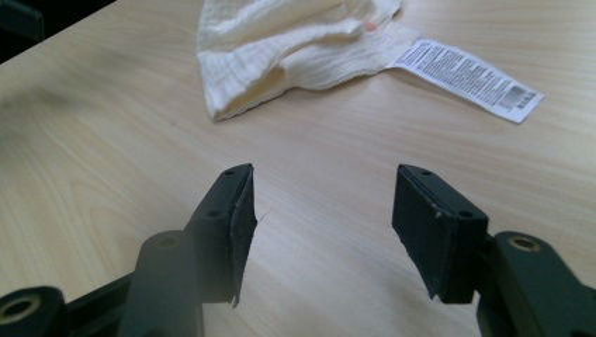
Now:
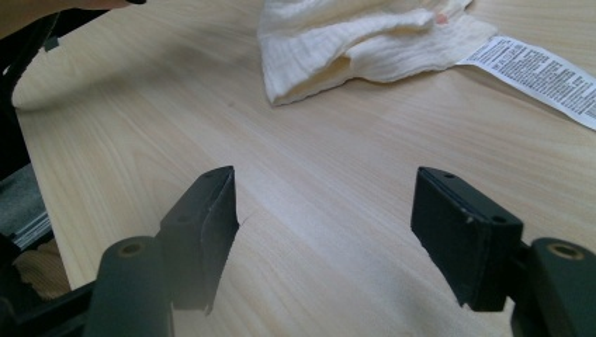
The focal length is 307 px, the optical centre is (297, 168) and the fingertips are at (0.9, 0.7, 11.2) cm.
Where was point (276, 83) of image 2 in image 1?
[216, 98]
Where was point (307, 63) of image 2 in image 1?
[243, 77]
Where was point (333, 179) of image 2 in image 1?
[274, 188]
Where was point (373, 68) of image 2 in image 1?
[307, 76]
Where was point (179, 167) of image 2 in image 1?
[119, 192]
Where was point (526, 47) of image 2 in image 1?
[444, 47]
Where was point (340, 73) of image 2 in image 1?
[278, 84]
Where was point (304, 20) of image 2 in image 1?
[239, 35]
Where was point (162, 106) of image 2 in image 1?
[102, 131]
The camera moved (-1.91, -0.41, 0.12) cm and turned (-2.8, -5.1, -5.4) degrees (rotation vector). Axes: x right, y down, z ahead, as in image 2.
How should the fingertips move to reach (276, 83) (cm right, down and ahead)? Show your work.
Match in image 1: (216, 98)
Lens distortion: small
With the camera's turn undone = (216, 98) rotated by (2.8, 5.1, 5.4) degrees = (251, 77)
Parallax in x = 251 − 276 = -25 px
Pixels from centre = 251 − 297 = -46 px
Depth = (focal length × move right − pixels from centre × move ahead) ÷ parallax = (307 × (-1.91) − (-46) × 0.12) ÷ (-25) = (-586.37 − (-5.52)) ÷ (-25) = -580.85 ÷ (-25) = 23.2 cm
Right of the camera = (x − centre x) × depth ÷ focal length = (276 − 297) × 23.2 ÷ 307 = -1.6 cm
Down from the camera = (y − centre y) × depth ÷ focal length = (83 − 168) × 23.2 ÷ 307 = -6.4 cm
Offset = (right, down, depth) − fingertips = (-1.6, -6.4, 23.2) − (0.9, 0.7, 11.2) = (-2.5, -7.1, 12.0) cm
If I closed now, would that point be between the fingertips? no
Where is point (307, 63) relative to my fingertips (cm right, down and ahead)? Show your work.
Match in image 1: (243, 77)
Lens distortion: small
With the camera's turn undone = (243, 77) rotated by (2.8, 5.1, 5.4) degrees = (280, 58)
Parallax in x = 280 − 307 = -27 px
Pixels from centre = 280 − 297 = -17 px
Depth = (focal length × move right − pixels from centre × move ahead) ÷ parallax = (307 × (-1.91) − (-17) × 0.12) ÷ (-27) = (-586.37 − (-2.04)) ÷ (-27) = -584.33 ÷ (-27) = 21.6 cm
Right of the camera = (x − centre x) × depth ÷ focal length = (307 − 297) × 21.6 ÷ 307 = 0.7 cm
Down from the camera = (y − centre y) × depth ÷ focal length = (63 − 168) × 21.6 ÷ 307 = -7.4 cm
Offset = (right, down, depth) − fingertips = (0.7, -7.4, 21.6) − (0.9, 0.7, 11.2) = (-0.2, -8.1, 10.4) cm
If I closed now, would that point be between the fingertips? no
